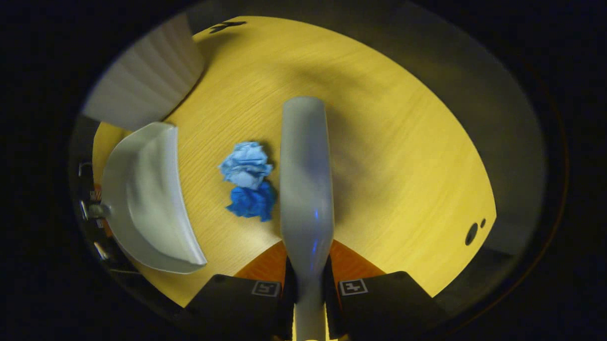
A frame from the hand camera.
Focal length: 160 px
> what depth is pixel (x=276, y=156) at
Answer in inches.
The camera is 6.2 inches from pixel (x=276, y=156).
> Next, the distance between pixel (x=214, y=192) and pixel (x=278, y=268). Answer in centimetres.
Roughly 11.9 centimetres.
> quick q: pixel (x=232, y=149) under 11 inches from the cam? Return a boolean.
true
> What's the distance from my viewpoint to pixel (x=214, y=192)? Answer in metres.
It's 0.157 metres away.
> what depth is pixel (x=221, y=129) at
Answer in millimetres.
It's roughly 157 millimetres from the lens.
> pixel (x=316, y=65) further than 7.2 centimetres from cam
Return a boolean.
true
